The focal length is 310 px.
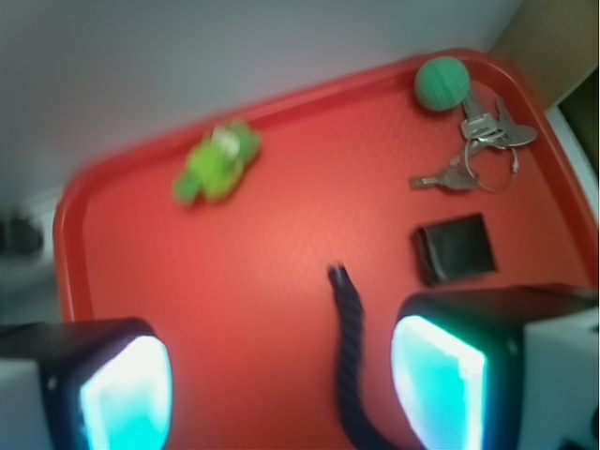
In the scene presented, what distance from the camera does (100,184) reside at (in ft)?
0.858

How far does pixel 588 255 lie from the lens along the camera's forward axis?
0.217 metres

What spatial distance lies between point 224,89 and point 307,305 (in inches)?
6.92

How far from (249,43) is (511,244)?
242 millimetres

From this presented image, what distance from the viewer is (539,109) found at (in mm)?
238

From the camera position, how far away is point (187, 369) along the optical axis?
8.86 inches

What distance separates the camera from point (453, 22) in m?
0.232

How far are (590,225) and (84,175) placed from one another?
1.353 feet

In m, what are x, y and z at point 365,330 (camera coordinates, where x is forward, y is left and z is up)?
(0.221, -0.058, -0.073)

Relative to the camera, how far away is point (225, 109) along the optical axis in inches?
10.09

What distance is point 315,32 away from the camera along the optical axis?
0.690 feet

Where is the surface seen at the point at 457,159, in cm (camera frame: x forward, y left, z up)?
(24.5, -13.9, 5.6)

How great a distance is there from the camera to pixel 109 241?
0.825 ft

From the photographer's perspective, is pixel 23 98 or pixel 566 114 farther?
pixel 566 114

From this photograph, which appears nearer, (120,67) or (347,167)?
(120,67)

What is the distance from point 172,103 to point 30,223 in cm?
16.7
